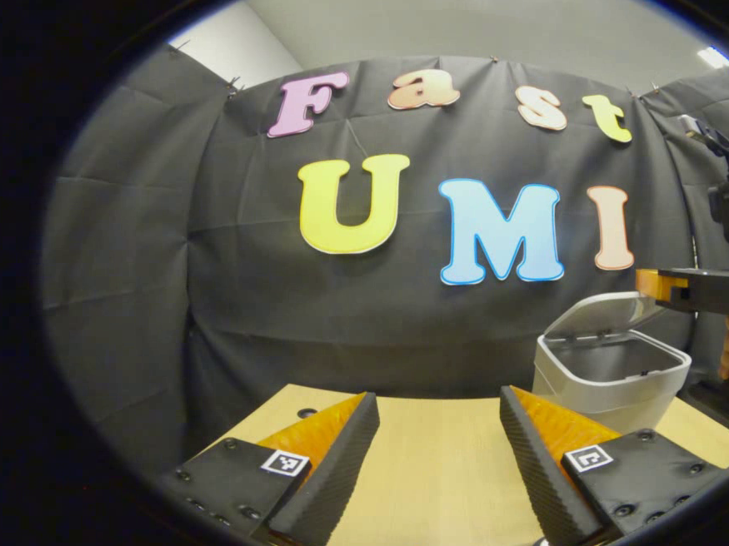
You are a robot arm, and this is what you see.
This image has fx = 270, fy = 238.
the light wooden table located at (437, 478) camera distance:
0.36 m
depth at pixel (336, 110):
0.81 m
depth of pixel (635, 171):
0.49 m
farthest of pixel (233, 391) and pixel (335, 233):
pixel (233, 391)
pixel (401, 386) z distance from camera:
0.74 m
